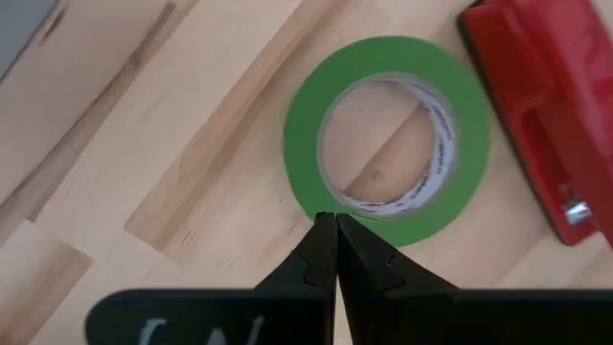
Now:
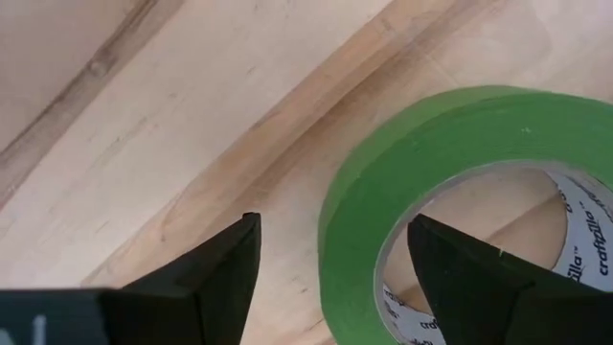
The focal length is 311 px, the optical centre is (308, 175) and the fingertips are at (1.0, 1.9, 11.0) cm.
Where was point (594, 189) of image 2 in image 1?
[423, 88]
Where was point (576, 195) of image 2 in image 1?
[425, 98]
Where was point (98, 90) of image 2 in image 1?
[130, 81]
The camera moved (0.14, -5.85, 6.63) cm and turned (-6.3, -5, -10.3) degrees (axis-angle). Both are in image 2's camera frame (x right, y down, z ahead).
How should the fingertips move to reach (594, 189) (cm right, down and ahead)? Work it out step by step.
Same point in image 1: (423, 88)
Lens distortion: small
With the camera's turn undone = (423, 88) rotated by (6.3, 5, 10.3) degrees = (478, 72)
Shift in y = 72 - 189 = -117 px
Pixels from centre = 72 - 175 = -103 px
Depth = (focal length · move down - pixels from centre · move ahead) / shift = (311 · (-5.85) - (-103) · 6.63) / (-117) = (-1819.35 - (-682.89)) / (-117) = -1136.46 / (-117) = 9.7 cm
Right of the camera = (x - centre x) · depth / focal length = (594 - 308) · 9.7 / 311 = 8.9 cm
Down from the camera = (y - centre y) · depth / focal length = (189 - 175) · 9.7 / 311 = 0.4 cm
Offset = (right, down, depth) - fingertips = (8.9, 0.4, 9.7) - (1.0, 1.9, 11.0) = (7.9, -1.5, -1.3) cm
Between the fingers? no
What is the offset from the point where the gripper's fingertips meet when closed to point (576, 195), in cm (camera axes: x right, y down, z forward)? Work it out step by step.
Same point in image 1: (425, 98)
Lens distortion: small
With the camera's turn undone = (425, 98) rotated by (6.3, 5, 10.3) degrees = (477, 83)
Shift in y = 83 - 195 = -112 px
Pixels from centre = 83 - 175 = -92 px
Depth = (focal length · move down - pixels from centre · move ahead) / shift = (311 · (-5.85) - (-92) · 6.63) / (-112) = (-1819.35 - (-609.96)) / (-112) = -1209.39 / (-112) = 10.8 cm
Right of the camera = (x - centre x) · depth / focal length = (576 - 308) · 10.8 / 311 = 9.3 cm
Down from the camera = (y - centre y) · depth / focal length = (195 - 175) · 10.8 / 311 = 0.7 cm
Offset = (right, down, depth) - fingertips = (9.3, 0.7, 10.8) - (1.0, 1.9, 11.0) = (8.3, -1.2, -0.2) cm
Between the fingers? no
